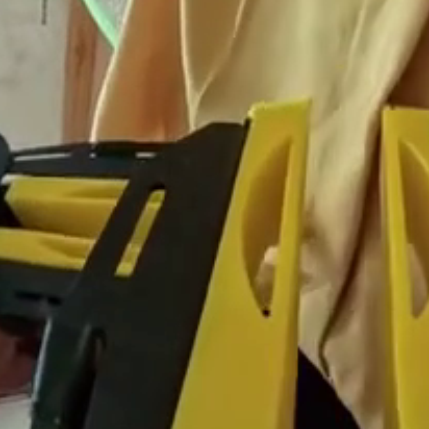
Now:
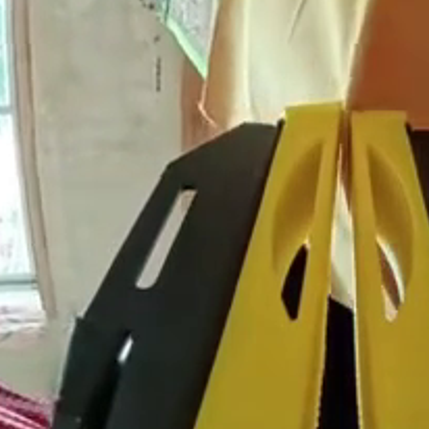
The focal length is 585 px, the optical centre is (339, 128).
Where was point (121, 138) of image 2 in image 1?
[2, 74]
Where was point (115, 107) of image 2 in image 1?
out of view
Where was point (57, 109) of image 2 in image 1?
out of view
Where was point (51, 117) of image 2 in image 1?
out of view
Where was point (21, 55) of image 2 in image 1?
out of view
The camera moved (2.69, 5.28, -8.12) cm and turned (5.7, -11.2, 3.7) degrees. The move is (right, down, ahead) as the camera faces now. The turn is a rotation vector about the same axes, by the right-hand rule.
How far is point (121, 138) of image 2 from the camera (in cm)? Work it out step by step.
Match in image 1: (2, 74)
Lens distortion: too large to triangulate
Depth ≈ 332.9 cm
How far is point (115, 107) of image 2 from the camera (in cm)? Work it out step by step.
Match in image 1: out of view, so can't triangulate
Depth ≈ 324.8 cm
